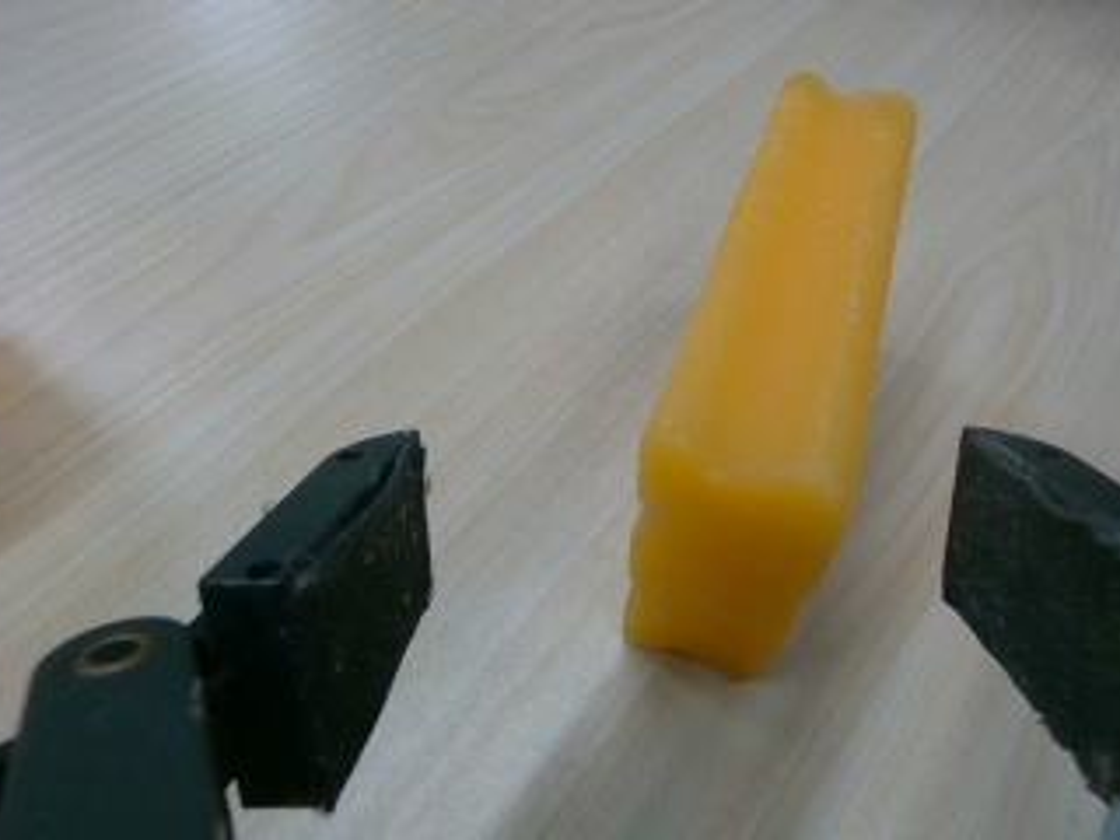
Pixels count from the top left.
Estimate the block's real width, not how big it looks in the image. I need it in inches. Around 1.3 in across.
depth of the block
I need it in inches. Roughly 4.7 in from the viewpoint.
